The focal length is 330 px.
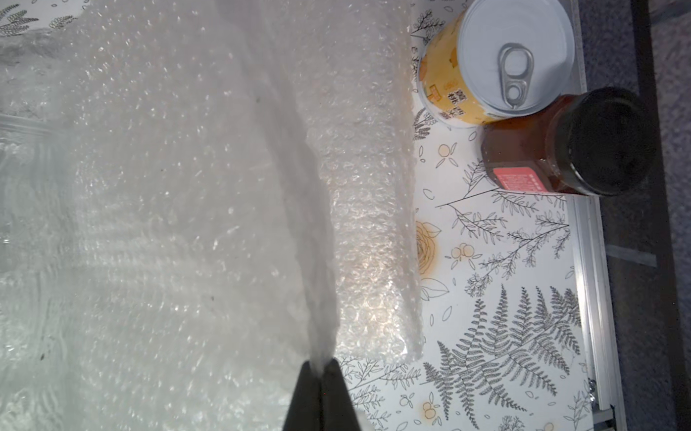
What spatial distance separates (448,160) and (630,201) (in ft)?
0.600

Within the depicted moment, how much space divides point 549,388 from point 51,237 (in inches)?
15.26

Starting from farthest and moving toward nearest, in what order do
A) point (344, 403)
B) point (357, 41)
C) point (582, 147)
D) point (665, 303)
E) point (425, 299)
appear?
point (665, 303) → point (425, 299) → point (357, 41) → point (582, 147) → point (344, 403)

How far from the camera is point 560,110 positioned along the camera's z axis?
20.6 cm

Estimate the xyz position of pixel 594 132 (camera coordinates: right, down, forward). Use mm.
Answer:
(136, -44, 194)

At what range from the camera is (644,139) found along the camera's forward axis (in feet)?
0.650

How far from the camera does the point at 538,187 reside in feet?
0.742

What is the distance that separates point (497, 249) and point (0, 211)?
34.7 centimetres

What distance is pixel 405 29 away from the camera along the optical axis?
24.3 cm

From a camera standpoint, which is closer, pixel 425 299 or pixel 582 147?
pixel 582 147

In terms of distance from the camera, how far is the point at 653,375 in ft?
1.075

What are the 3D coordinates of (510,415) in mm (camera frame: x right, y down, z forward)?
(134, 153, 301)

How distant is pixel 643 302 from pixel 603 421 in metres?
0.104

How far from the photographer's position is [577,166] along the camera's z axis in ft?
0.633

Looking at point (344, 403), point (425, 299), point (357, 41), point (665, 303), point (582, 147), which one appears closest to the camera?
point (344, 403)

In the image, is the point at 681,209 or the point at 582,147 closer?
the point at 582,147

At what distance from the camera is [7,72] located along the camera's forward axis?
190 millimetres

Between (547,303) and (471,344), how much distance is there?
2.86 inches

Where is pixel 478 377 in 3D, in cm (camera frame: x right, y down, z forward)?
(10.7, 12.1, 29.2)

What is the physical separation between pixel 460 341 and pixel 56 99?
334mm

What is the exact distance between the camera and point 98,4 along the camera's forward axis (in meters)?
0.198

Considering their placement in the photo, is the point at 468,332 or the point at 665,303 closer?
the point at 468,332

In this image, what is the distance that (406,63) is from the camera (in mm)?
246
